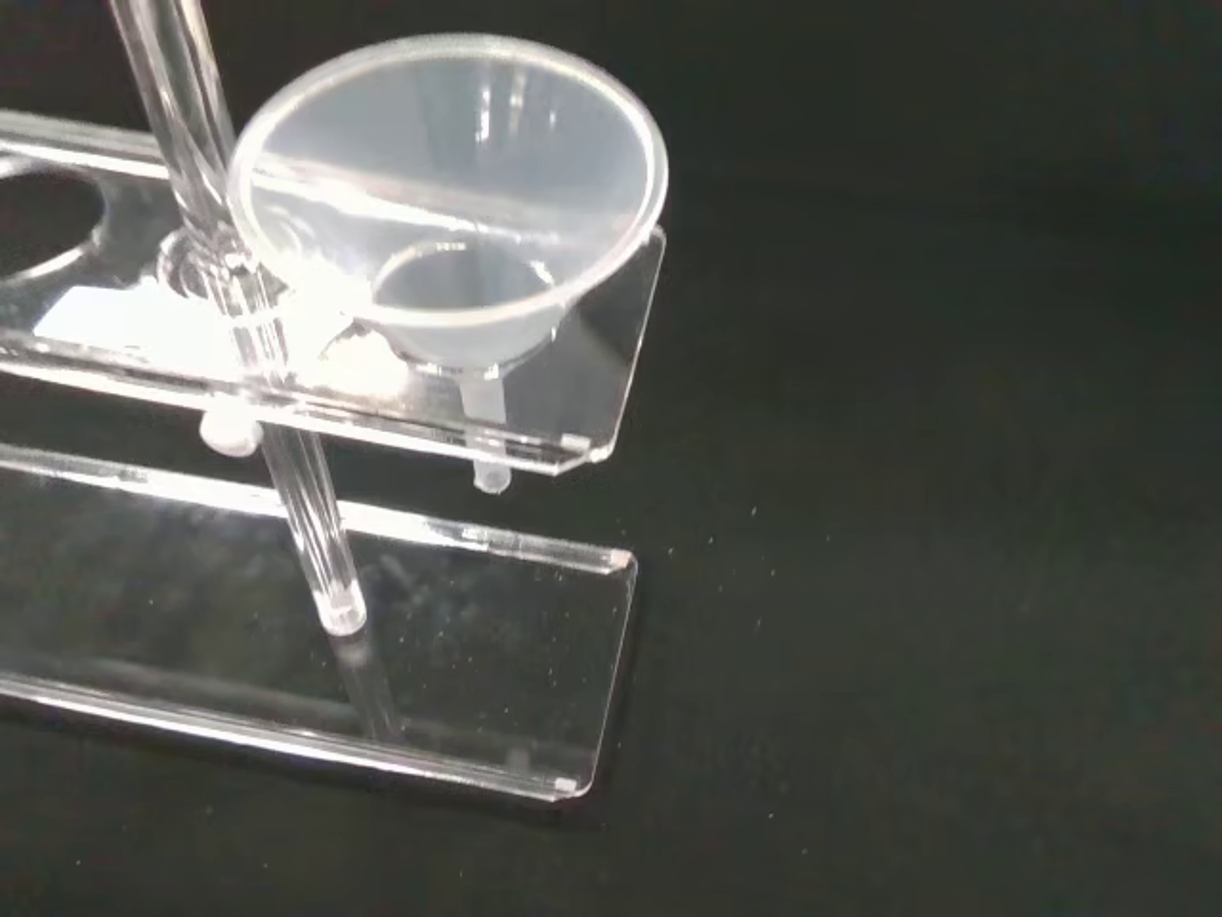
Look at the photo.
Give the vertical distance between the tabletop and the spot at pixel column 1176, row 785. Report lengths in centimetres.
approximately 0.0 cm
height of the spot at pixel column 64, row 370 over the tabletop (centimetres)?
approximately 17.5 cm
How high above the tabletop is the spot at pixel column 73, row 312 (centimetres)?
approximately 17.8 cm
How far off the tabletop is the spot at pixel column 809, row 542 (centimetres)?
approximately 0.0 cm
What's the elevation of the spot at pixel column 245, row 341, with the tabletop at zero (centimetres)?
approximately 17.6 cm
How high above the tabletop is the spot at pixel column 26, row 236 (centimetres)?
approximately 17.1 cm
